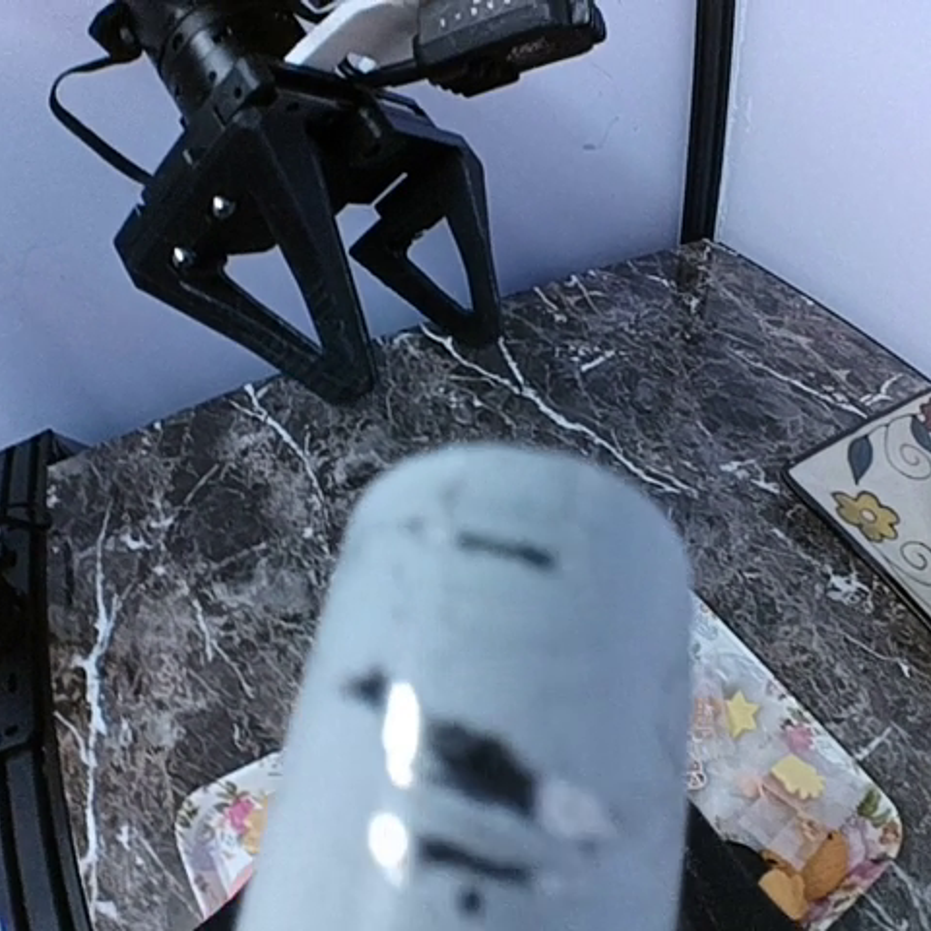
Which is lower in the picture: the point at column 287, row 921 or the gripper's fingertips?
the point at column 287, row 921
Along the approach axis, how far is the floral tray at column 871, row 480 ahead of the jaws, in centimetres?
30.3
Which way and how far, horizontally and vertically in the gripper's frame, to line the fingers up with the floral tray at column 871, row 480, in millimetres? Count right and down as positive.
+255, +96
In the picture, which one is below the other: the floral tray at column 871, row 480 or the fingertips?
the fingertips
